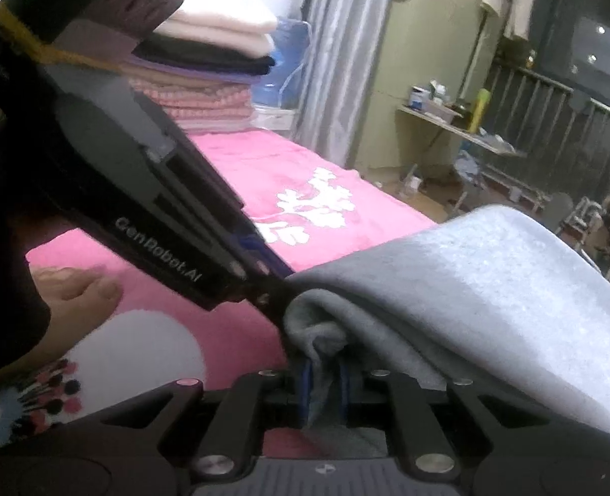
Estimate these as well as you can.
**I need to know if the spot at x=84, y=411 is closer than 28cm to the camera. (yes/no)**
yes

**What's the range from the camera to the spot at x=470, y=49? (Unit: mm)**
1879mm

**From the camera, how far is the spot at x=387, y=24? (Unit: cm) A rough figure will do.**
135cm

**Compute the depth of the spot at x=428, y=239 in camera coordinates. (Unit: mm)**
191mm

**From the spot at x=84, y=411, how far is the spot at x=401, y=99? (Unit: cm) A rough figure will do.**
190cm

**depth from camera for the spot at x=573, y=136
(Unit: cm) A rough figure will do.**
216cm

